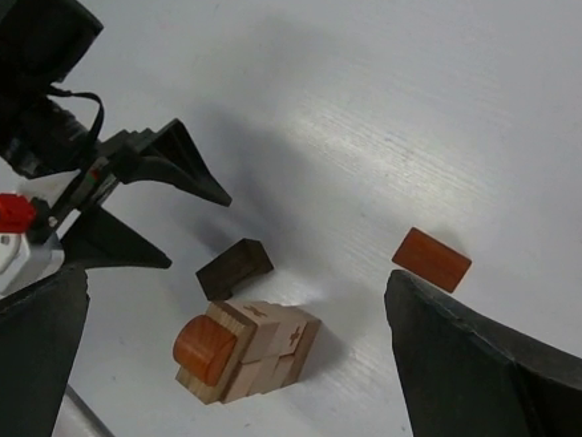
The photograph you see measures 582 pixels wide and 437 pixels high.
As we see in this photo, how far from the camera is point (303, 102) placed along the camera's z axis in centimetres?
47.9

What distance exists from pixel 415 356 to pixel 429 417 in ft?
0.048

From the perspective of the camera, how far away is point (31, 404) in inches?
4.32

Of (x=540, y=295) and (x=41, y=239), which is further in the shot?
(x=540, y=295)

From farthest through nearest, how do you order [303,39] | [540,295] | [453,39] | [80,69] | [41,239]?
[80,69], [303,39], [453,39], [540,295], [41,239]

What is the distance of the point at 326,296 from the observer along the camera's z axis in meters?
0.446

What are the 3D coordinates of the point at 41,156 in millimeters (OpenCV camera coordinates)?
(-173, -43, 350)

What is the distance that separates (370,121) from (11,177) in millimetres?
470

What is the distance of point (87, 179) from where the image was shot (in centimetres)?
33.1

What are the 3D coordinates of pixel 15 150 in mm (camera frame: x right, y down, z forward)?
(-191, -47, 347)

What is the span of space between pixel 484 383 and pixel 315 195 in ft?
1.239

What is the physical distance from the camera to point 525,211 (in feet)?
1.283

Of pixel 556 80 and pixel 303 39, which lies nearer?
pixel 556 80

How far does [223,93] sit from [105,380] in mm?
322

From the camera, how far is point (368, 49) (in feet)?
1.504

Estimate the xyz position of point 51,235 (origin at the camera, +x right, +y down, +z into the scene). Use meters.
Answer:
(-0.142, 0.010, 0.299)

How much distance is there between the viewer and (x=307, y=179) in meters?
0.467

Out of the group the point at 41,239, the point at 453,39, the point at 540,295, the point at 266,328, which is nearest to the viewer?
the point at 41,239

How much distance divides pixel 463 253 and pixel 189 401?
28.3 cm

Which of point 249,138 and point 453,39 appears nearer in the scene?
point 453,39

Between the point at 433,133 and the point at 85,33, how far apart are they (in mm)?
273

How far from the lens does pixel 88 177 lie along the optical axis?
331mm

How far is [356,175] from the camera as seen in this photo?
1.471 feet
